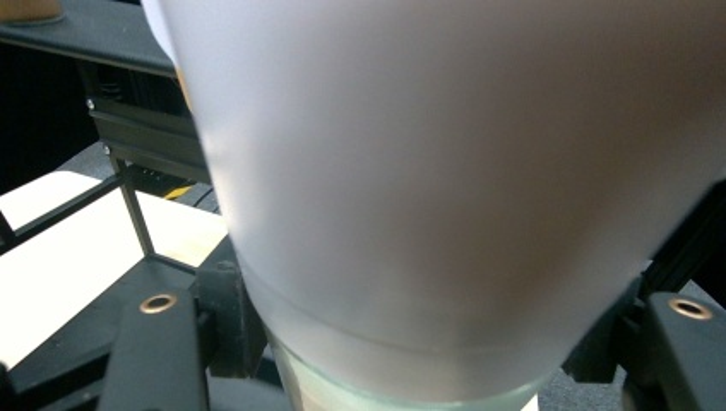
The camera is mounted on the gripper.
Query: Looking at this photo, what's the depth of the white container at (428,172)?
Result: 3.9 cm
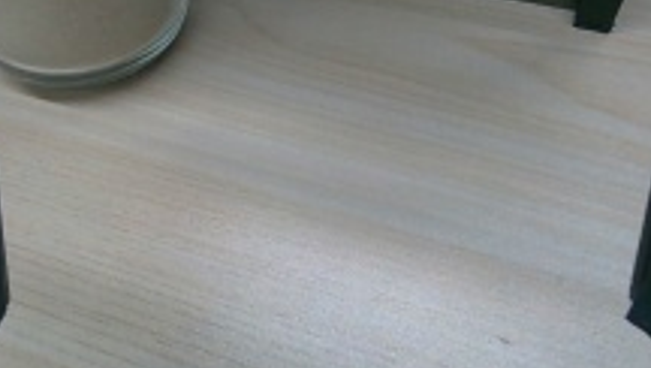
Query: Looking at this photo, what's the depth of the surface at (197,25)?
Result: 27.2 cm
